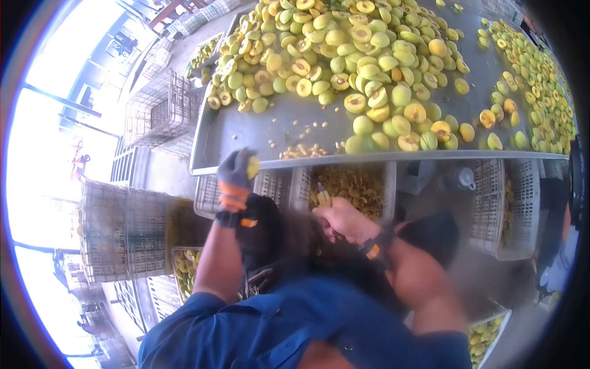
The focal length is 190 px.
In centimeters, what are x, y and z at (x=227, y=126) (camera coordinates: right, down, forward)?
(-25.5, -21.1, 65.9)

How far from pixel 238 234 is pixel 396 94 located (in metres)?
0.529

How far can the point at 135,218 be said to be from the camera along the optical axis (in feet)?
2.251

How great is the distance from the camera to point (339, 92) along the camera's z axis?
21.90 inches

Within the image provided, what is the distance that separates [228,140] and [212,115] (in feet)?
0.545

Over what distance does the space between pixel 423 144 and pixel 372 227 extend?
26.8 cm

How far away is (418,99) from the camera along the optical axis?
0.432 meters

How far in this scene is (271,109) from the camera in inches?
24.07

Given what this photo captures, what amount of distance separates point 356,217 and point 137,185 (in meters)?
2.168

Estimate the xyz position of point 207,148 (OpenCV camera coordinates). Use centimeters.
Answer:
(-34.2, -13.3, 67.5)

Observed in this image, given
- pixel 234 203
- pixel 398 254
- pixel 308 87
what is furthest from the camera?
pixel 308 87

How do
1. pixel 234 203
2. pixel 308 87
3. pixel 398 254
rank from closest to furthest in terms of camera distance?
1. pixel 398 254
2. pixel 234 203
3. pixel 308 87

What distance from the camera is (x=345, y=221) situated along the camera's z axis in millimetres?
357

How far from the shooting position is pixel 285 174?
3.296 ft

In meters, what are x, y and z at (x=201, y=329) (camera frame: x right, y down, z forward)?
(-0.117, 0.181, 0.159)

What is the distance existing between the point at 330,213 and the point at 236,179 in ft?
0.668

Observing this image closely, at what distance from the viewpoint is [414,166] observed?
0.701 meters

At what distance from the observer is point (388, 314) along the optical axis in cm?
20.4

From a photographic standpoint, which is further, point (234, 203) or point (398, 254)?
point (234, 203)

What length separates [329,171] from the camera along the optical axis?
85.7 cm

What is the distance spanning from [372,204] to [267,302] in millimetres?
647

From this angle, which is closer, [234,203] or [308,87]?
[234,203]
